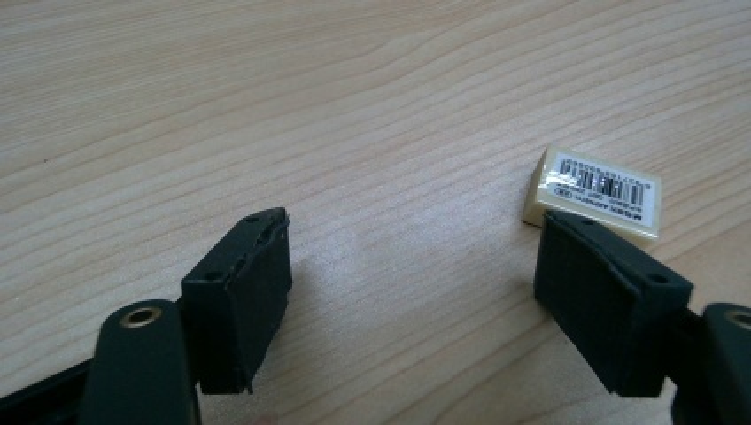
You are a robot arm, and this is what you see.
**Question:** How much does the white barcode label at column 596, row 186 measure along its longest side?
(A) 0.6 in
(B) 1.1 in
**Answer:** (B) 1.1 in

